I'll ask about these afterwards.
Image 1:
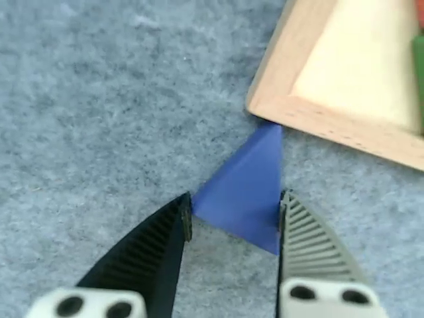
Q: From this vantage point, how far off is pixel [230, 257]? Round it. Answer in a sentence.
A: Along the camera's viewing axis, pixel [230, 257] is 14 centimetres out.
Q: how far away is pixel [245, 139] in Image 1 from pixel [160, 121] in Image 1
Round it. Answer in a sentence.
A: The vector from pixel [160, 121] in Image 1 to pixel [245, 139] in Image 1 has a length of 3 centimetres.
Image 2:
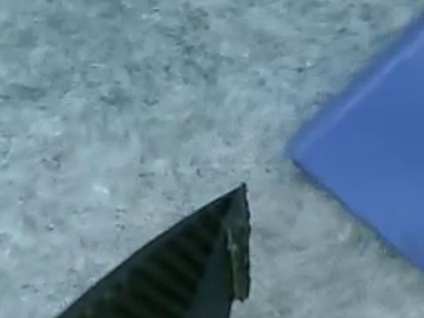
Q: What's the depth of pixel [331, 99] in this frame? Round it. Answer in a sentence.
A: The z-distance from the camera to pixel [331, 99] is 13 centimetres.
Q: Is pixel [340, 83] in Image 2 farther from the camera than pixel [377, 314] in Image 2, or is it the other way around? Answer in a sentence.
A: From the camera's viewpoint, the farther of pixel [340, 83] in Image 2 and pixel [377, 314] in Image 2 is pixel [377, 314] in Image 2.
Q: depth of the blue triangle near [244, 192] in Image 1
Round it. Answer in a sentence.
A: The distance between the camera and the blue triangle near [244, 192] in Image 1 comes out to 11 centimetres.
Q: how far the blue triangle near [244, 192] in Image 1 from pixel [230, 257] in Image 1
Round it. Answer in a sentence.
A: The segment joining the blue triangle near [244, 192] in Image 1 and pixel [230, 257] in Image 1 has a length of 5 centimetres.
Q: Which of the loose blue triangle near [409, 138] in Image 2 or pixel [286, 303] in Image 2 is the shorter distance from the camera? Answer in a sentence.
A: Of the loose blue triangle near [409, 138] in Image 2 and pixel [286, 303] in Image 2, the lower depth value goes to the loose blue triangle near [409, 138] in Image 2.
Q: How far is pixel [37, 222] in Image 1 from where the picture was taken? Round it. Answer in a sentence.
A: Relative to the camera, pixel [37, 222] in Image 1 sits at a depth of 13 centimetres.
